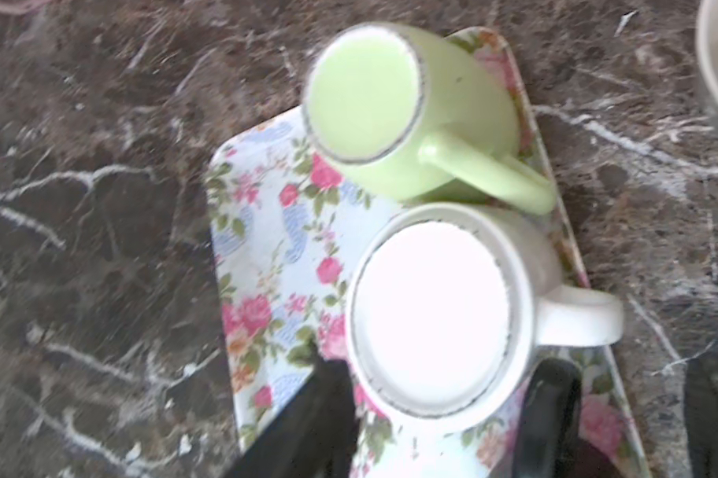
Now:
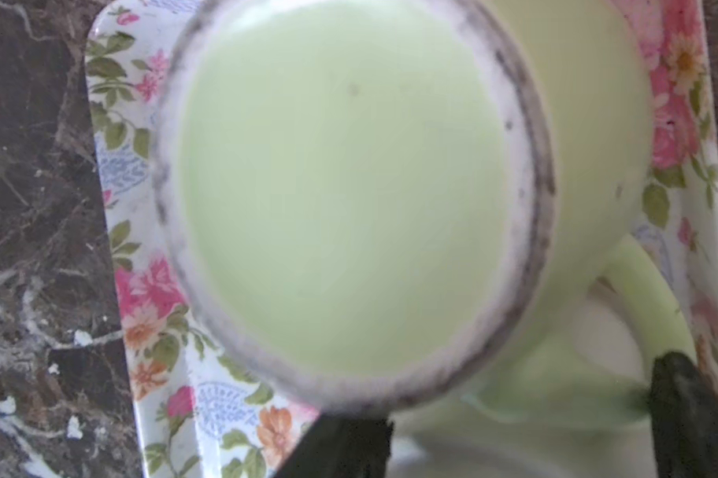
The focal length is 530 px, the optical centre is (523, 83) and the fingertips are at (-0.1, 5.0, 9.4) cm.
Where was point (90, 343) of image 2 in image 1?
[195, 370]
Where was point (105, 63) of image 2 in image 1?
[217, 181]
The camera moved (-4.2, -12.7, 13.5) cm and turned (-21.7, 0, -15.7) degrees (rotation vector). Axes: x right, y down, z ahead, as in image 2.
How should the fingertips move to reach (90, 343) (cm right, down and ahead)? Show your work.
Same point in image 1: (195, 370)
Lens distortion: small
With the camera's turn undone = (195, 370) rotated by (21.7, 0, 15.7) degrees = (190, 61)
Disparity in y = 61 - 343 = -282 px
Pixels from centre = 61 - 83 = -22 px
Depth = (focal length * move down - pixels from centre * move ahead) / disparity = (530 * (-12.7) - (-22) * 13.5) / (-282) = (-6731 - (-297)) / (-282) = -6434 / (-282) = 22.8 cm
Right of the camera: about -18.8 cm
Down from the camera: about 10.5 cm
Offset = (right, down, depth) - fingertips = (-18.8, 10.5, 22.8) - (-0.1, 5.0, 9.4) = (-18.7, 5.5, 13.4) cm
Between the fingers? no
